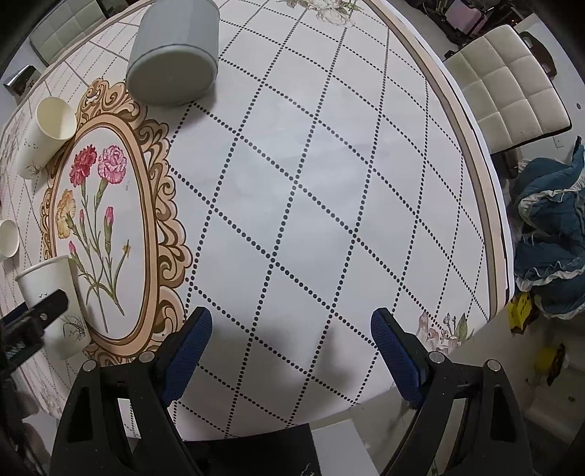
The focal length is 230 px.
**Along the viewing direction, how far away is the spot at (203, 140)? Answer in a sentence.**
The camera's distance to the spot at (203, 140) comes out to 16.3cm.

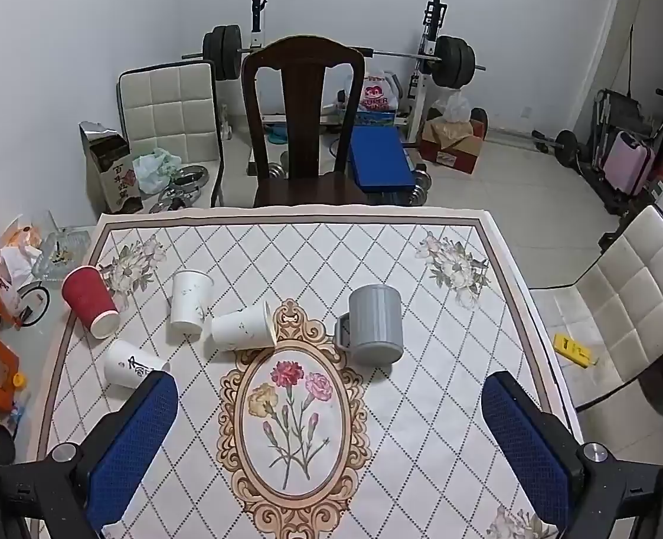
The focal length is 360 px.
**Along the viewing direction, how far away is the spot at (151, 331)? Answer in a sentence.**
The camera's distance to the spot at (151, 331) comes out to 55.6cm.

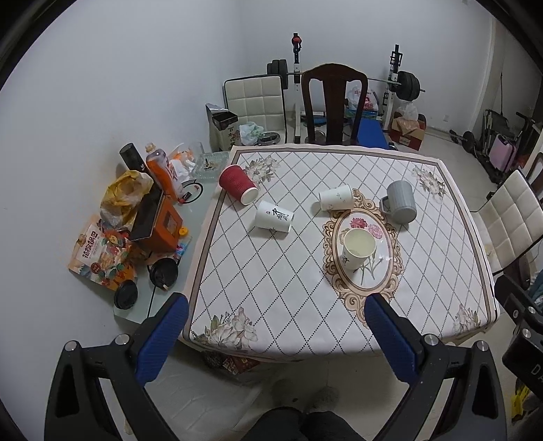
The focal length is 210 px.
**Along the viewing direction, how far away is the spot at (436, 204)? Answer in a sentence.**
The camera's distance to the spot at (436, 204) comes out to 56.6cm.

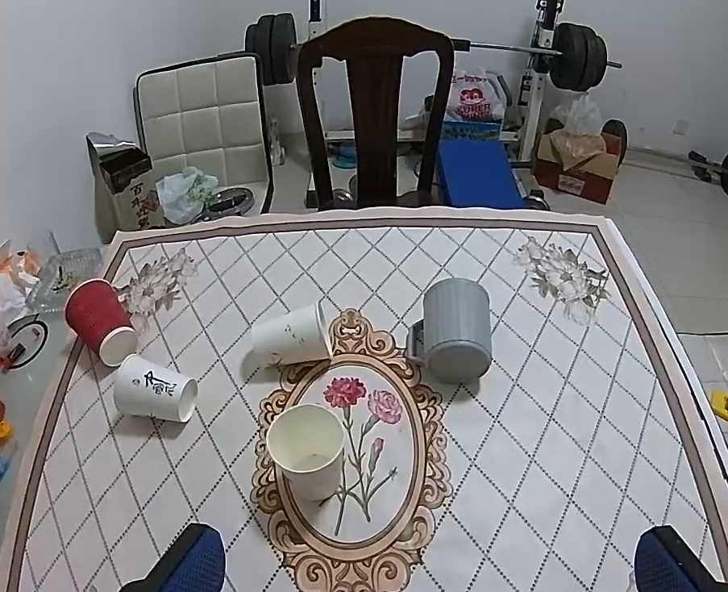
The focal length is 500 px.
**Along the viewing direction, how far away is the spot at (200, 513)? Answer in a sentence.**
The camera's distance to the spot at (200, 513) comes out to 47.5cm.

